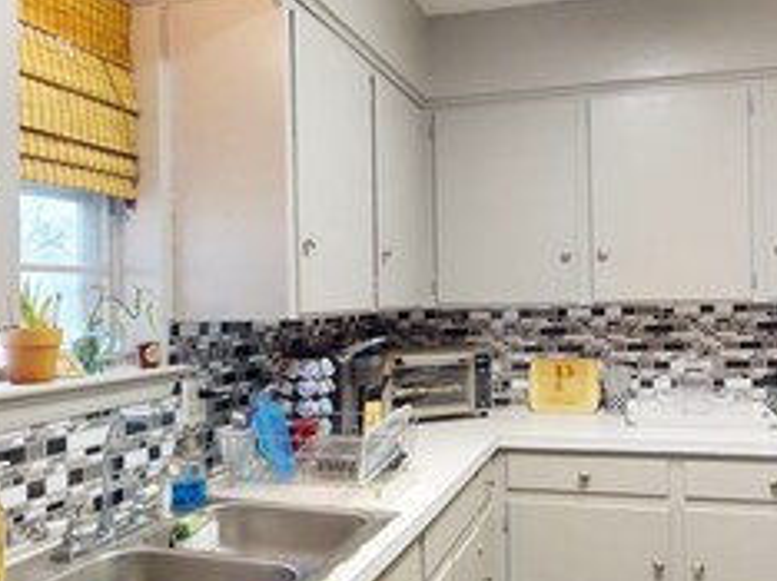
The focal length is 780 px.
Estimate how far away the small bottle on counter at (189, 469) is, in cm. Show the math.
Endpoints: (184, 434), (189, 514)
Real size ≈ 17.4 cm
Size in the image = √((189 - 184)² + (514 - 434)²) = 80 px
Distance = focal length · real size / size in the image = 780 · 17.4 / 80 = 169.6 cm
